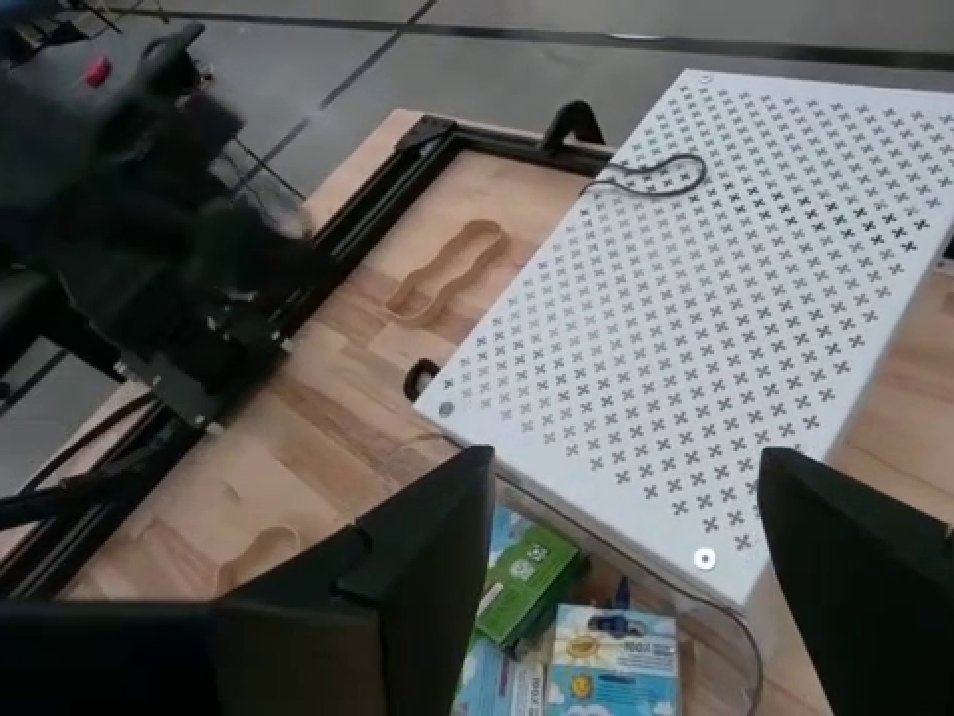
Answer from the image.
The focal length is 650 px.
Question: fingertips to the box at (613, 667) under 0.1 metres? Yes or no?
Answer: no

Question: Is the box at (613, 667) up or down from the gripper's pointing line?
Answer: down

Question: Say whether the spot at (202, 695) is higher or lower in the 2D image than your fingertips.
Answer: lower

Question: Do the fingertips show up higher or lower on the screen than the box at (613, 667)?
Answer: higher

